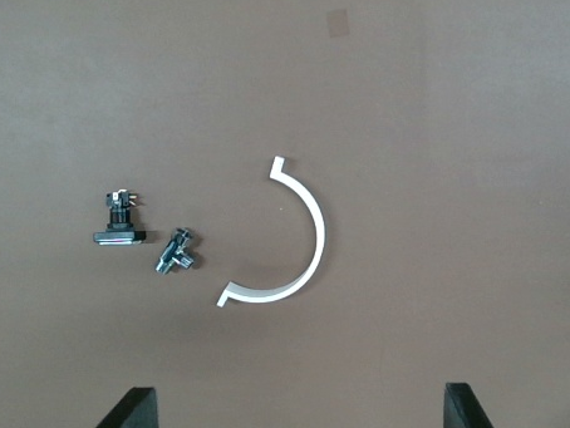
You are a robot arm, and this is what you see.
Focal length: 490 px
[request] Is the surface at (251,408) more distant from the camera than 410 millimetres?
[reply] Yes
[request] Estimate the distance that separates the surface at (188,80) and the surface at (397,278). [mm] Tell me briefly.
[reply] 340 millimetres or so.
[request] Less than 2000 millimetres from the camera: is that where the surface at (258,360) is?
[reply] Yes
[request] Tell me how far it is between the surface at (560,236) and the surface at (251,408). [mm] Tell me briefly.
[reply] About 440 millimetres.
